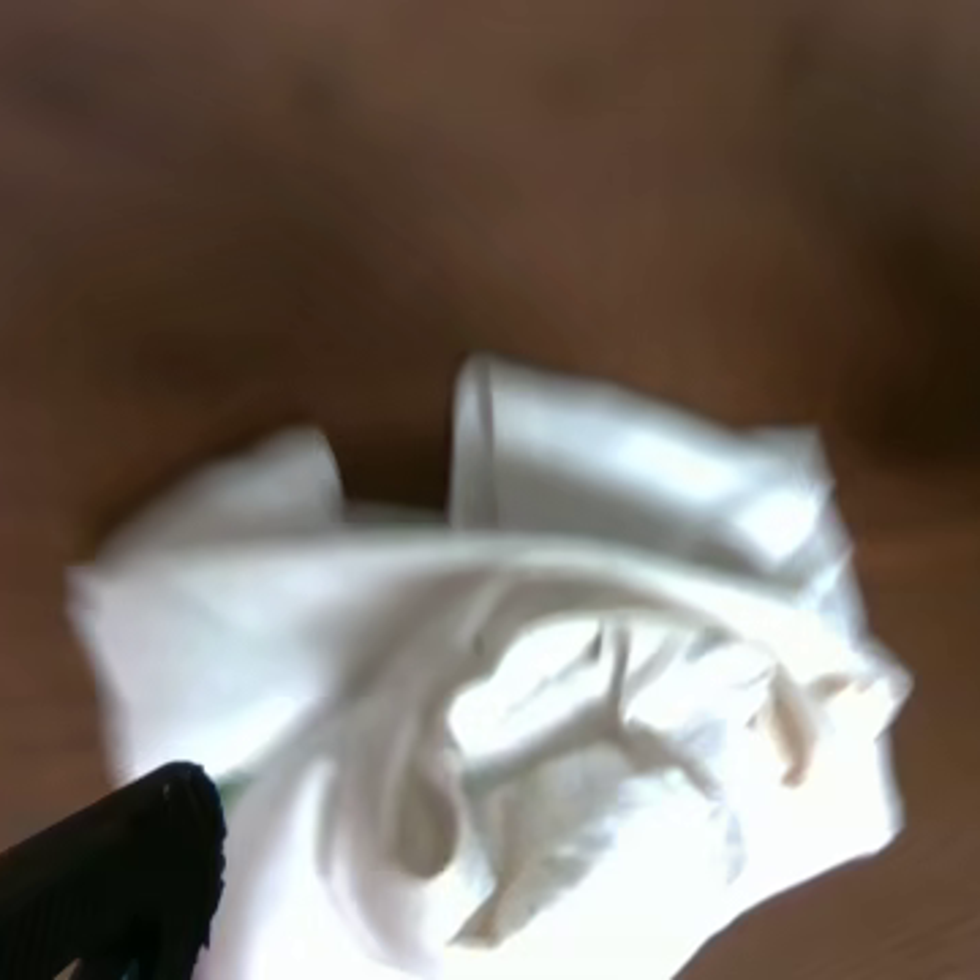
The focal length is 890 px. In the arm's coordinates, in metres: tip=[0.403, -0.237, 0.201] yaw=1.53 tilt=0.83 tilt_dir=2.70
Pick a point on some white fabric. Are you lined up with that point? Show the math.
White fabric: at (529, 709)
Spot straight below the gripper: (389, 774)
Gap right in the image ≈ 0.035 m
Gap up in the image ≈ 0.017 m
Image right, in the arm's axes = (cos(yaw), sin(yaw)) = (cos(1.53), sin(1.53)) = (0.041, 0.999)
Image up, in the arm's axes = (-sin(yaw), cos(yaw)) = (-0.999, 0.041)
Move = gap right × image right + gap up × image up = 0.035 × (0.041, 0.999) + 0.017 × (-0.999, 0.041) = (-0.016, 0.036) m
Target = tip + move = (0.403, -0.237) + (-0.016, 0.036) = (0.387, -0.201) m
Distance to move = √((-0.016)² + 0.036²) = 0.039 m
Lined up (within 0.02 m)? 0.039 ≥ 0.02, so no
